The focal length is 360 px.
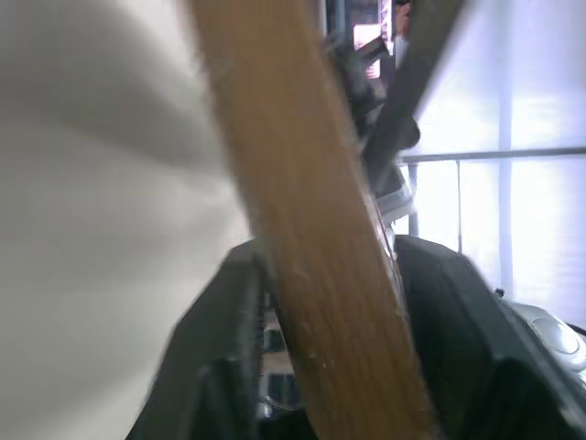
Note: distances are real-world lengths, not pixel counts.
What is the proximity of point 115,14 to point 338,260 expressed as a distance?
162 mm

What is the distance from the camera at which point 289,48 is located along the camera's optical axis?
71 mm

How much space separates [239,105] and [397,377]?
6.2cm

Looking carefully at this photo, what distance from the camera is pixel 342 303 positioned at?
0.229 feet

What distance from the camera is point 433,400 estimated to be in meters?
0.065

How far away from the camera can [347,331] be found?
7.0 centimetres

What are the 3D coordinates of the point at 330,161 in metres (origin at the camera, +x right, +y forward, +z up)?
(0.007, 0.070, 0.012)

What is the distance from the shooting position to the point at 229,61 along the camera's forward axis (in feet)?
0.245

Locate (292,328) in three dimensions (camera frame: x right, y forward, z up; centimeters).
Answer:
(0.0, 7.5, -2.2)

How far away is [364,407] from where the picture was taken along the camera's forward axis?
0.068m

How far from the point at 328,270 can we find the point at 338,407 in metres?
0.027

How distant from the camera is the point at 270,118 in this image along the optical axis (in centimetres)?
7.3

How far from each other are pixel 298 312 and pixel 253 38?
56 mm

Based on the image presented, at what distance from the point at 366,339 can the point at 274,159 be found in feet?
0.129

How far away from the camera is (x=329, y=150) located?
0.230 feet

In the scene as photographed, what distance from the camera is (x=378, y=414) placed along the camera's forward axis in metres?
0.067

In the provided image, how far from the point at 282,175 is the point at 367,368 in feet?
0.134

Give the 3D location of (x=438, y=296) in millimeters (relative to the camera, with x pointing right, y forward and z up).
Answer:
(26, 65, -14)
